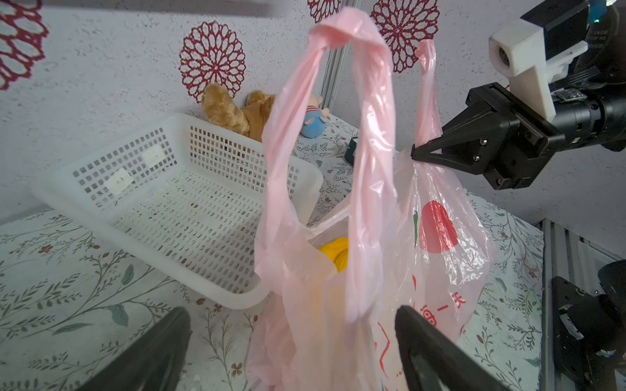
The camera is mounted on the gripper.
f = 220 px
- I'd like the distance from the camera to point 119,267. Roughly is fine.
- I'd say 33 cm.
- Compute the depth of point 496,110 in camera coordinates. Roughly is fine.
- About 22 cm from the camera.
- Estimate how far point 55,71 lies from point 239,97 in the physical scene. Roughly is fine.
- Somewhere around 34 cm.
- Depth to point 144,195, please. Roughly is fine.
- Close to 41 cm.
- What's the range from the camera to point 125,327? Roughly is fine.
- Estimated at 28 cm.
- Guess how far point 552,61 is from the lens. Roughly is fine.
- 18 cm.
